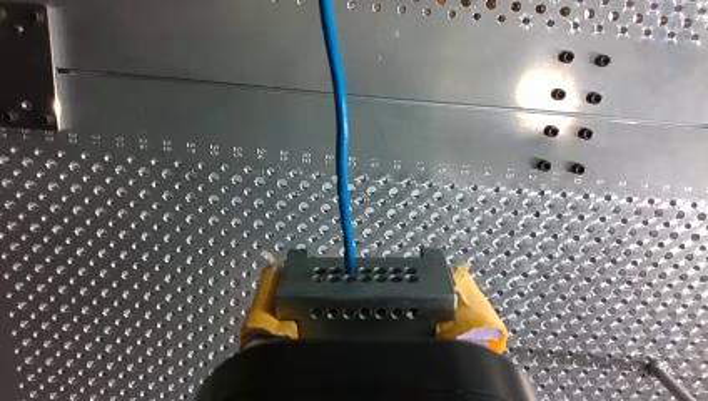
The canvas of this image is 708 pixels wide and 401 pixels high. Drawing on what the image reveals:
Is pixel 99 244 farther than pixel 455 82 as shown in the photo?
Yes

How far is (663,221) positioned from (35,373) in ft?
2.03

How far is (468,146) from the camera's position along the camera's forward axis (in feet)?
1.43

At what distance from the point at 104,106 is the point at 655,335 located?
0.55 meters

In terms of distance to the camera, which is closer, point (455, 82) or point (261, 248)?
point (455, 82)

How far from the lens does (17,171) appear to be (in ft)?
1.44

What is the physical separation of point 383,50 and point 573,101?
16.6 cm

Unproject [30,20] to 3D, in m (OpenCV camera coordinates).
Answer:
(-0.257, -0.153, 0.397)

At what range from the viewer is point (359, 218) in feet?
1.49

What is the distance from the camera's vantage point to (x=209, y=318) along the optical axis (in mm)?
486

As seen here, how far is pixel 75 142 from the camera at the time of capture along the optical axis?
17.03 inches

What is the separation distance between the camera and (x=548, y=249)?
0.47 metres

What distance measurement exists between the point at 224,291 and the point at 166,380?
0.382ft

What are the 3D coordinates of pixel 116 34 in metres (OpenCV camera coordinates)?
(-0.193, -0.145, 0.406)

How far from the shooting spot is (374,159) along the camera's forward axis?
439 mm

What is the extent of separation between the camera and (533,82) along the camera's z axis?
1.377 feet

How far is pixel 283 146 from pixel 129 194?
0.473 ft

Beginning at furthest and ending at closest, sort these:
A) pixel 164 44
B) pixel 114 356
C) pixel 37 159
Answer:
pixel 114 356, pixel 37 159, pixel 164 44

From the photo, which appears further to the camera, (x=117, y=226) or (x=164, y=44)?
(x=117, y=226)

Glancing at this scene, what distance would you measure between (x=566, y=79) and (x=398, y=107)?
0.463 ft

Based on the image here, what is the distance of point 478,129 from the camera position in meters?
0.43

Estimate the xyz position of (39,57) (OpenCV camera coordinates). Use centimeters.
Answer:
(-25.6, -12.7, 40.7)

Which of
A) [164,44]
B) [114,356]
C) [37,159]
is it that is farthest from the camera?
[114,356]
